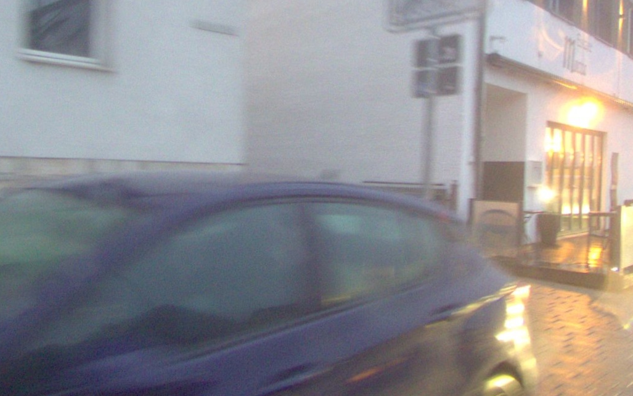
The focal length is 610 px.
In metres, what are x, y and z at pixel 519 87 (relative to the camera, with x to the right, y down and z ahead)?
(3.61, -1.95, 11.93)

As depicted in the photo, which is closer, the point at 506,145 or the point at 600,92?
the point at 506,145

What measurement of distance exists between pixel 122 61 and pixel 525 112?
29.3 feet

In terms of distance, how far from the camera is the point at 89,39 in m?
5.58

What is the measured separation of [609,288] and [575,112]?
6.44 metres

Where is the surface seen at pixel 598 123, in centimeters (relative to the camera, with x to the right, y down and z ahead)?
(650, -170, 1577)

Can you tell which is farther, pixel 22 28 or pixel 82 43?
pixel 82 43

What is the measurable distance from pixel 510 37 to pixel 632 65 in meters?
8.15

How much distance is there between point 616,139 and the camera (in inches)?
668

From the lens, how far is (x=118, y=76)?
5454 mm

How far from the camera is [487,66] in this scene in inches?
422

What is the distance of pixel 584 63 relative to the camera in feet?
47.7

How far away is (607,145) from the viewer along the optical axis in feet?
54.6

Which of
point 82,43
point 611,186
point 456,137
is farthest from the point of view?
point 611,186

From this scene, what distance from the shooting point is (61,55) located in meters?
5.27

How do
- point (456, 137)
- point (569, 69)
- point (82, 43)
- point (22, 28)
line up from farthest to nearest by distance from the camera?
point (569, 69) > point (456, 137) > point (82, 43) > point (22, 28)

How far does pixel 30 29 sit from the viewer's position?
4970 millimetres

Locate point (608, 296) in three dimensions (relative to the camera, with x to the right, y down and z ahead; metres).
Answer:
(3.61, 1.19, 8.52)

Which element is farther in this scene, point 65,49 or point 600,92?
point 600,92

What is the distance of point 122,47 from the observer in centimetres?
545

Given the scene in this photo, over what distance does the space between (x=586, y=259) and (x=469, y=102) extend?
2.85 metres

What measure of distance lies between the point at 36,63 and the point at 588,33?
13100mm

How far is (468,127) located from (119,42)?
6.36 metres
